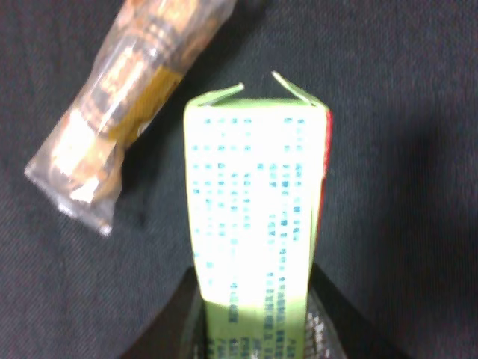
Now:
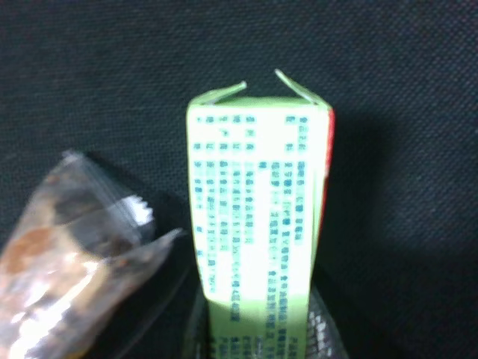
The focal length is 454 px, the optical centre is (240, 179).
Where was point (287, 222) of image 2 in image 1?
moved
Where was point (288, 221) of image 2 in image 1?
moved
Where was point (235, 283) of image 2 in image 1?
moved
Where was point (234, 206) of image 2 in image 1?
moved
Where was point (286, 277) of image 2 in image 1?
moved
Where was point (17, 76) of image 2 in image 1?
out of view
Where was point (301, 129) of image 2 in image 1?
moved
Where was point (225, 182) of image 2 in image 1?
moved
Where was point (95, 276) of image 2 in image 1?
[191, 21]
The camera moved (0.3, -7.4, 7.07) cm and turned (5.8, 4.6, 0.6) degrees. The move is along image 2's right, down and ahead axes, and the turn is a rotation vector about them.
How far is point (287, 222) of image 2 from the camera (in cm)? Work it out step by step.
Same point in image 1: it moved, so can't triangulate
Depth ~ 9.0 cm
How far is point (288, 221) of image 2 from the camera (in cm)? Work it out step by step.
Same point in image 1: it moved, so can't triangulate
Depth ~ 9.0 cm
